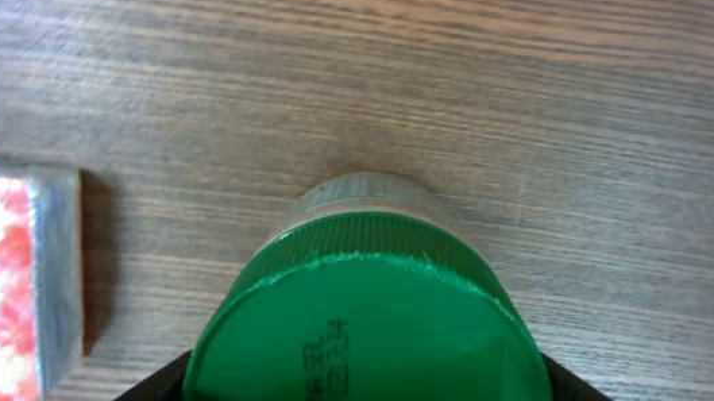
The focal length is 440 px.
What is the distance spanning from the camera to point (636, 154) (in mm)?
155

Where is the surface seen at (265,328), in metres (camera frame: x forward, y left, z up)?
(0.072, 0.015, -0.021)

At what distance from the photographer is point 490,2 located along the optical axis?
14.2 cm

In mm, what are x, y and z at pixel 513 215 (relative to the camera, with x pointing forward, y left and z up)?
(158, -57, -5)

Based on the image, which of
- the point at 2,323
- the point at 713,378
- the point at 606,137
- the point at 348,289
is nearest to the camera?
the point at 348,289

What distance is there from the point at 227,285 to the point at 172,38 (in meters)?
0.09

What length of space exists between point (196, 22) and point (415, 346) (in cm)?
12.2

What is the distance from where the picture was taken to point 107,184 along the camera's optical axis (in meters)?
0.15

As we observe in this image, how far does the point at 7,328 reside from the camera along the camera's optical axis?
130mm

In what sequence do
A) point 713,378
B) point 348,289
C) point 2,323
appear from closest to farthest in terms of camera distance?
point 348,289 < point 2,323 < point 713,378

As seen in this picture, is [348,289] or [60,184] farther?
[60,184]

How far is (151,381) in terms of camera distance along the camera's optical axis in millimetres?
76

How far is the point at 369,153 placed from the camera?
15.1cm

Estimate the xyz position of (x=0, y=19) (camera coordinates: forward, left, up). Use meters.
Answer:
(0.138, 0.111, 0.056)

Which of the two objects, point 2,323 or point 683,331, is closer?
point 2,323

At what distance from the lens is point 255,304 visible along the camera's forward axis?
0.232ft

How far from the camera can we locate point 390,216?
0.288ft

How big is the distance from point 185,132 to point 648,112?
16.0 cm

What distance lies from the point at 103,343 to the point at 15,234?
0.06 m

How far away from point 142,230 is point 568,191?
0.501 feet

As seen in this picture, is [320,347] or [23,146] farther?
[23,146]

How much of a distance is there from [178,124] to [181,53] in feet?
0.07

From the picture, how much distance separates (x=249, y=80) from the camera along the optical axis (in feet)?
0.47
